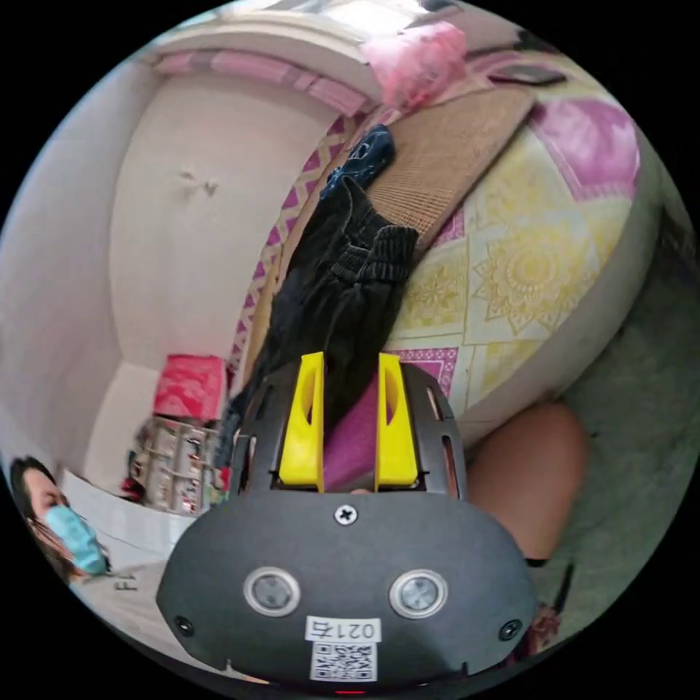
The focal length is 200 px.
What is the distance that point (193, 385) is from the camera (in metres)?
2.494

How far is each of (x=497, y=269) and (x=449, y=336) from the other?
0.088m

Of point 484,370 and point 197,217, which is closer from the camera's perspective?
point 484,370

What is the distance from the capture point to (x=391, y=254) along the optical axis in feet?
0.793

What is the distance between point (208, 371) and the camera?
268.9 centimetres

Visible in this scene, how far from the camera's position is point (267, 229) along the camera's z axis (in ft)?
5.984

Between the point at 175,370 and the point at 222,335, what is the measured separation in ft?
3.347

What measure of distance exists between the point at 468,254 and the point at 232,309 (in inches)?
111.59

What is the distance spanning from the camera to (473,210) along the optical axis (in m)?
0.192

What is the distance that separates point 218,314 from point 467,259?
9.693ft

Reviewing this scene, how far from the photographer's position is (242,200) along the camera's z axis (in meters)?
1.530

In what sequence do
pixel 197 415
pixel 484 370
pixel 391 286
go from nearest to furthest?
pixel 484 370 → pixel 391 286 → pixel 197 415

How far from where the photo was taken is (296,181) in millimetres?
1542

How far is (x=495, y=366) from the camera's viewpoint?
6.38 inches

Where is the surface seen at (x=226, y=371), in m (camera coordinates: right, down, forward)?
(-1.981, 0.241, 2.866)

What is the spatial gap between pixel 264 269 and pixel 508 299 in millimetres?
2497

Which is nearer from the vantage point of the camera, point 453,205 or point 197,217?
point 453,205

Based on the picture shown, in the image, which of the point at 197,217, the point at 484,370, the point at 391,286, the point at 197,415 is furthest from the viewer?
the point at 197,415

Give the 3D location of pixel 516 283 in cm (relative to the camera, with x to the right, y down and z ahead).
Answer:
(15.0, -6.7, 14.6)

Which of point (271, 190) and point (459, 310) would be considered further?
point (271, 190)

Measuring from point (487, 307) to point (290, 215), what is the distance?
2273 mm

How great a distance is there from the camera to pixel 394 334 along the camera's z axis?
278 mm

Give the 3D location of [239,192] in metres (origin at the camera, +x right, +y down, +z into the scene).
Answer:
(-1.116, -1.613, 1.455)
